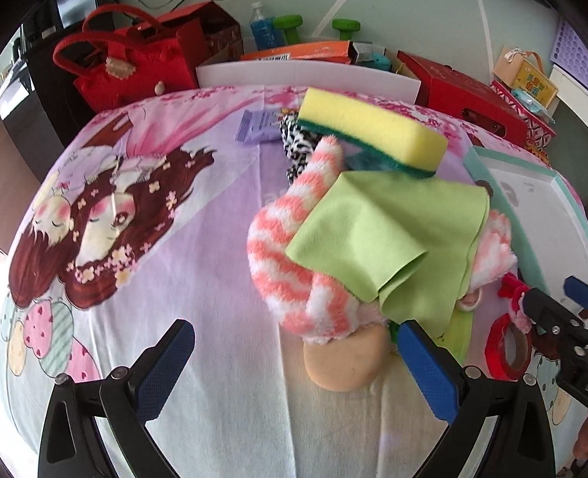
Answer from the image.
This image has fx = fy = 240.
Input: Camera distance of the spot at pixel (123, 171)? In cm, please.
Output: 22 centimeters or so.
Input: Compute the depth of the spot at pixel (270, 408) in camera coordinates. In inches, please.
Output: 4 inches from the camera.
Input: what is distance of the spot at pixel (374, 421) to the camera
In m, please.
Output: 0.11 meters, roughly.
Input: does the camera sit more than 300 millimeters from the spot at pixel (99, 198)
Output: No
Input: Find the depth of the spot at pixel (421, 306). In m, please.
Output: I'd say 0.11 meters.
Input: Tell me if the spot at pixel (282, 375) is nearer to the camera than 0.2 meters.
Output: Yes
